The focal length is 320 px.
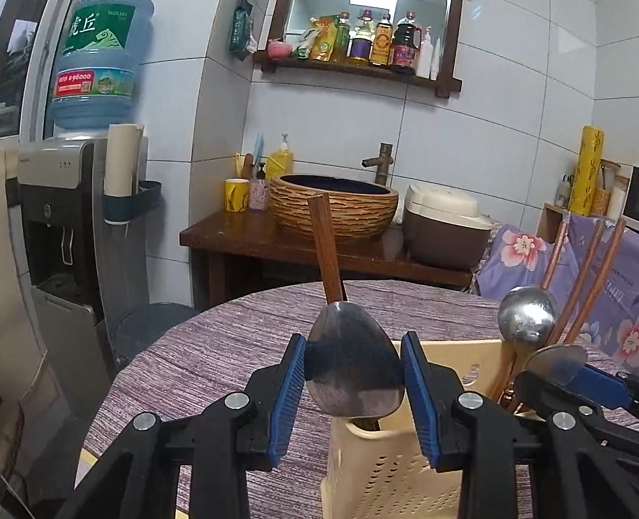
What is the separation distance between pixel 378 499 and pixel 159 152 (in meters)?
0.93

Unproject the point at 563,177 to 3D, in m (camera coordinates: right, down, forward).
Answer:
(1.046, -0.366, 1.050)

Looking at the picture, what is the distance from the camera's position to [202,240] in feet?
2.63

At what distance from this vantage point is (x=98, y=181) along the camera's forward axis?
1.995 ft

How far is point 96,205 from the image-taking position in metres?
0.62

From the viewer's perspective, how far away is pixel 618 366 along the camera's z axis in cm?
35.2

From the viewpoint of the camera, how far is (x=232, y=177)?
112.1 cm

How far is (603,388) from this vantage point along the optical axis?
4.29 inches

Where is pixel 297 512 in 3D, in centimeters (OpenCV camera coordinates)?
(-2.4, 20.1, 19.6)

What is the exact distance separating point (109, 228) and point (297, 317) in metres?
0.58

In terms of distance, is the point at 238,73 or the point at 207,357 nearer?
the point at 207,357

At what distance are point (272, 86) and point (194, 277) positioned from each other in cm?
74.4

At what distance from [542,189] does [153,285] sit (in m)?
1.54

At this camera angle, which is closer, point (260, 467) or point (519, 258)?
point (260, 467)

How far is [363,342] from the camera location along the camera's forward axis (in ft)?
0.37

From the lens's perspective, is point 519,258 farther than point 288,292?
Yes

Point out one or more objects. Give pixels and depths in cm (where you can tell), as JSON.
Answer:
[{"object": "water dispenser", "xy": [68, 222]}, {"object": "woven basin", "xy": [338, 212]}, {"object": "cream perforated utensil holder", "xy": [396, 482], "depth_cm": 13.9}, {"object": "steel spoon", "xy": [353, 367], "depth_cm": 11.0}]

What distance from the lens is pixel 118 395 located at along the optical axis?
0.27 m
